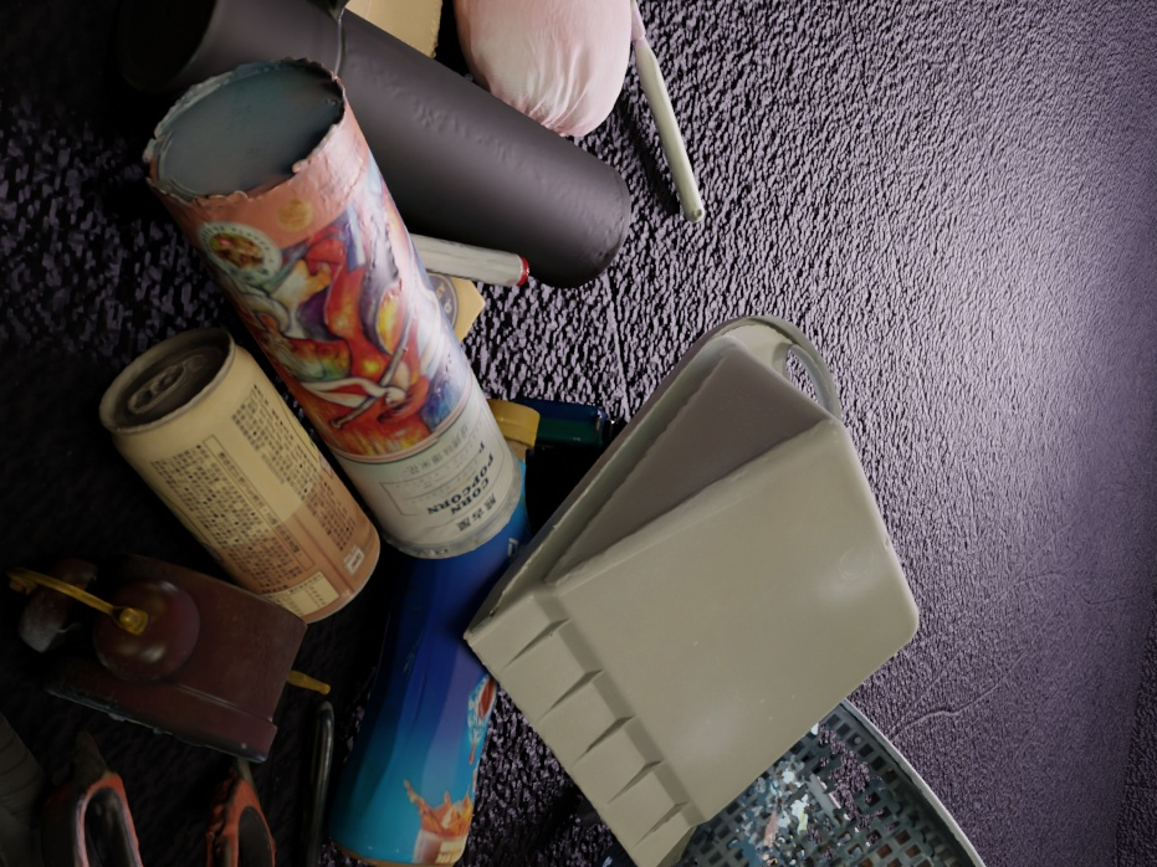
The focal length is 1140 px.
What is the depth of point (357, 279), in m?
0.404
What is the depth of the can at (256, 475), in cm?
44.2
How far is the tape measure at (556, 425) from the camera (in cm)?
59.5
